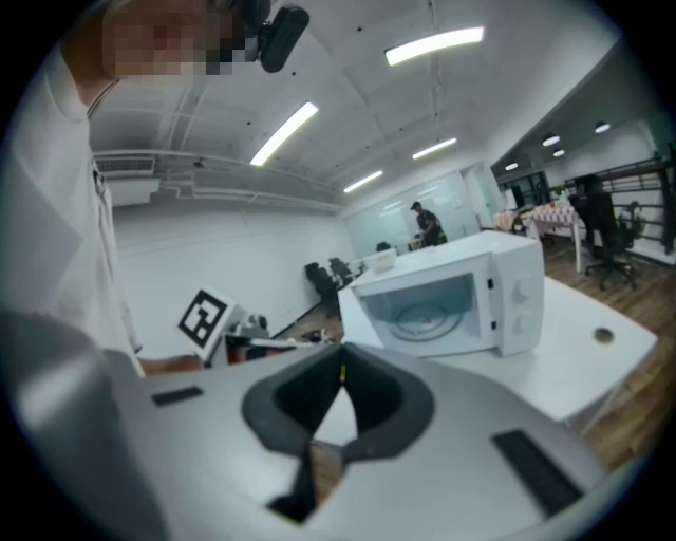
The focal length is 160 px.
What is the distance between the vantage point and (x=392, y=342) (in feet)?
1.483

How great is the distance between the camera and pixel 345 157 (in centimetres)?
427.2

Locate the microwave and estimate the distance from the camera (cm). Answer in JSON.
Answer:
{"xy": [455, 300], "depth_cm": 47.4}

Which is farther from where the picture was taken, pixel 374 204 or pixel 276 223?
pixel 374 204

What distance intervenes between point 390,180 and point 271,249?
14.467 feet

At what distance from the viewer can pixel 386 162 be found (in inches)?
186.74

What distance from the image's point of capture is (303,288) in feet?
12.563

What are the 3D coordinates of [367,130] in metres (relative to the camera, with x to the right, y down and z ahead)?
(0.614, -3.377, 3.222)

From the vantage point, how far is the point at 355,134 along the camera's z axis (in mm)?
3303

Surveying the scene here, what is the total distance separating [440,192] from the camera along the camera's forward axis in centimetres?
424.1

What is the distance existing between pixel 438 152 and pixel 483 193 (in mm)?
1881

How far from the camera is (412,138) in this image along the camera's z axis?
369.9 cm

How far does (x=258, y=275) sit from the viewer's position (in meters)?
2.961

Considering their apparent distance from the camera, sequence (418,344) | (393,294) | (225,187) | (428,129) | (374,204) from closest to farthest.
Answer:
(418,344), (393,294), (225,187), (428,129), (374,204)

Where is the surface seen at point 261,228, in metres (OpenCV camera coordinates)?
(-1.799, -0.837, 3.269)

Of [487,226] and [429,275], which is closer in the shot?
[429,275]

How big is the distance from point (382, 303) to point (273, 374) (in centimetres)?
59.0

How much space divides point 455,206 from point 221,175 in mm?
6058
